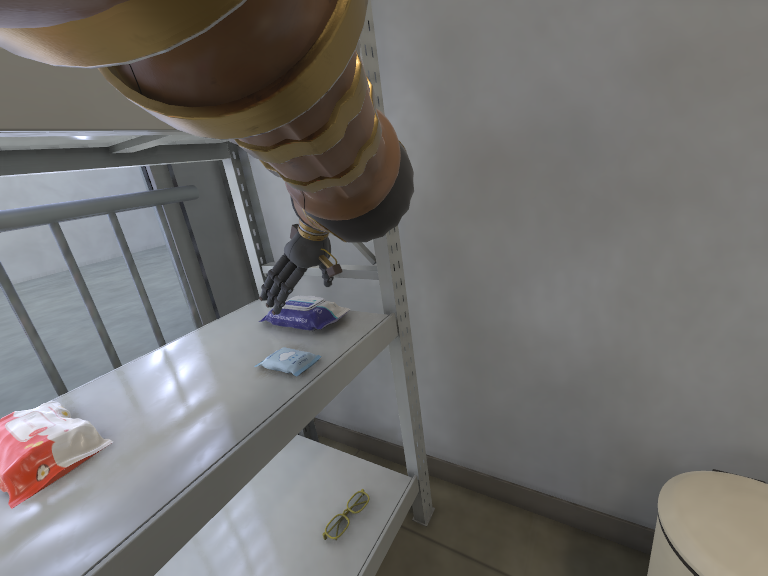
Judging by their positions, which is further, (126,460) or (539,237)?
(539,237)

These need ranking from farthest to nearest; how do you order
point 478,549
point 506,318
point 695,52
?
point 478,549 > point 506,318 > point 695,52

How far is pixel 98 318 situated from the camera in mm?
817

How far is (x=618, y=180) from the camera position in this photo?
62.4 cm

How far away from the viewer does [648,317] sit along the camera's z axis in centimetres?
67.7

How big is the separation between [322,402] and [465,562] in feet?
2.179

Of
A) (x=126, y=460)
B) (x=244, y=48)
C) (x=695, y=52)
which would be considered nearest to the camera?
(x=244, y=48)

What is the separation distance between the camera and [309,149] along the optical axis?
15.0cm

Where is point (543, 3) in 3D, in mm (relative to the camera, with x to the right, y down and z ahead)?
(267, -476, 590)

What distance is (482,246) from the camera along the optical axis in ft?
2.595

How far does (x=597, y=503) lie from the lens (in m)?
0.878

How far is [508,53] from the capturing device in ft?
2.096

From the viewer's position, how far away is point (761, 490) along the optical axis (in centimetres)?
57.9

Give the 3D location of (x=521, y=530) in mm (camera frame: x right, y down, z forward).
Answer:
(367, 648, 941)

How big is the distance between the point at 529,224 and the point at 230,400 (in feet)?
2.108

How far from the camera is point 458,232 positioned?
80.8 cm

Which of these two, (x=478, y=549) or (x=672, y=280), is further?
(x=478, y=549)

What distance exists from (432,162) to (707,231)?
50.8cm

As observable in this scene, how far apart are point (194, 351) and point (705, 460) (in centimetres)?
106.7

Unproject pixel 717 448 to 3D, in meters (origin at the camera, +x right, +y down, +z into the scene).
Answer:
(0.660, 0.318, 0.698)

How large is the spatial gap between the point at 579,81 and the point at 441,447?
3.219ft

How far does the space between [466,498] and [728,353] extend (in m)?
0.756

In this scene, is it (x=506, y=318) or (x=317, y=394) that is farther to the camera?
(x=506, y=318)
